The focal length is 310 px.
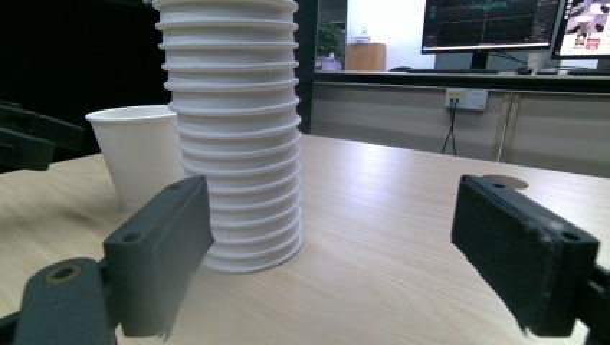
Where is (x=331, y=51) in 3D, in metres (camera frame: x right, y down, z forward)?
(0.404, -1.805, 4.652)

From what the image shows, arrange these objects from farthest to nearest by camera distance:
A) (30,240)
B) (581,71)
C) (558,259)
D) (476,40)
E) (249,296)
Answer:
(476,40) → (581,71) → (30,240) → (249,296) → (558,259)

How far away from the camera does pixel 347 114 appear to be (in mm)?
1790

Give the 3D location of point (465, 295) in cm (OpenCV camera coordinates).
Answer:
(9.9, 7.6, 19.0)

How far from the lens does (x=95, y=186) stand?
14.68 inches

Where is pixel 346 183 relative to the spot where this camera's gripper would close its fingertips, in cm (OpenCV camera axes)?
(4.1, 0.7, 26.2)

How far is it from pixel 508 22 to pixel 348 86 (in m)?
0.776

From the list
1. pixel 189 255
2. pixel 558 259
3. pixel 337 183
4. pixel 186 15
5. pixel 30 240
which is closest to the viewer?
pixel 558 259

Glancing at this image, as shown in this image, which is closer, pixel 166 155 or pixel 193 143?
pixel 193 143

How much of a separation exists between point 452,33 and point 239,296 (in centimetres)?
171.1

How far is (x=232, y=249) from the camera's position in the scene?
0.205 m

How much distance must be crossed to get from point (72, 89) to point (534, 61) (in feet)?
5.860

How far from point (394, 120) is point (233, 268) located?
1.568 m

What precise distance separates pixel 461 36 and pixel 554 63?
44.3 centimetres

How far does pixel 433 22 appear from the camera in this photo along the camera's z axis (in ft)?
5.120

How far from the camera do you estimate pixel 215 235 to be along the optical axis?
8.09 inches

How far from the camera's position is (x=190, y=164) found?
7.82 inches

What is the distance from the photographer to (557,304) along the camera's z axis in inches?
2.52

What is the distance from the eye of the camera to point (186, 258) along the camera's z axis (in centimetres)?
8.4

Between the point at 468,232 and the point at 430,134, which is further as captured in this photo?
the point at 430,134

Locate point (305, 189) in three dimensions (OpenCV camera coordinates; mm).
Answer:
(1, 19, 359)

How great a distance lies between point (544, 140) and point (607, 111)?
21.2 centimetres

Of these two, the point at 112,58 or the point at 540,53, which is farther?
the point at 540,53

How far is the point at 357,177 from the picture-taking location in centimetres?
39.6

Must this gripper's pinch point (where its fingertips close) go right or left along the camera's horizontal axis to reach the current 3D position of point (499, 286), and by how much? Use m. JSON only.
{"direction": "right", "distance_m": 0.040}

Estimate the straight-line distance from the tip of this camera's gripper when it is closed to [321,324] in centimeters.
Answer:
9.7

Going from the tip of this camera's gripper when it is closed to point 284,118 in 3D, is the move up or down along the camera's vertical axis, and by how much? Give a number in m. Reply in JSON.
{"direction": "up", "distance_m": 0.040}
